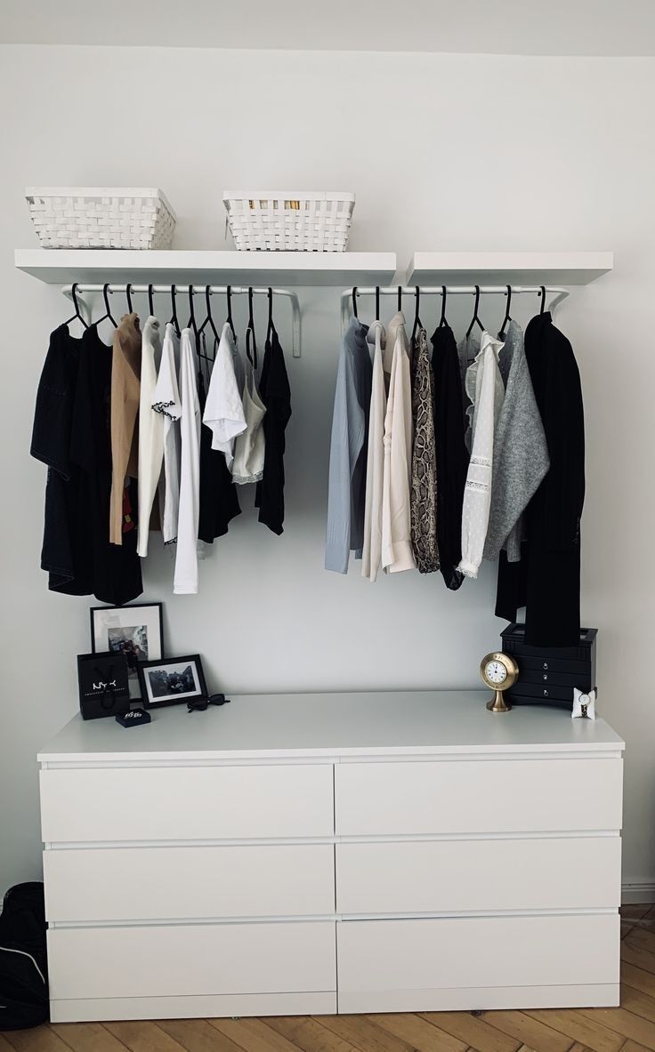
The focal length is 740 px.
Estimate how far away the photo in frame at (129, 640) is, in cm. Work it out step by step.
Opposite edges: (132, 603), (132, 701)
Physical size ≈ 33.2 cm
Size in pixels = 701 − 603 = 98 px
Distance from the camera = focal length × physical size / size in pixels = 740 × 33.2 / 98 = 250.7 cm
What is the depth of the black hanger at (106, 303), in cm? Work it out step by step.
Opposite edges: (106, 283), (98, 324)
Physical size ≈ 12.1 cm
Size in pixels = √((106 − 98)² + (324 − 283)²) = 42 px
Distance from the camera = focal length × physical size / size in pixels = 740 × 12.1 / 42 = 213.2 cm
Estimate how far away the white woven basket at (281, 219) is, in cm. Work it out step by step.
Opposite edges: (226, 222), (351, 222)
Physical size ≈ 34.7 cm
Size in pixels = 351 − 226 = 125 px
Distance from the camera = focal length × physical size / size in pixels = 740 × 34.7 / 125 = 205.4 cm
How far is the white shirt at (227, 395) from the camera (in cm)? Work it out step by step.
Opposite edges: (226, 323), (231, 467)
Physical size ≈ 38.9 cm
Size in pixels = √((231 − 226)² + (467 − 323)²) = 144 px
Distance from the camera = focal length × physical size / size in pixels = 740 × 38.9 / 144 = 199.9 cm
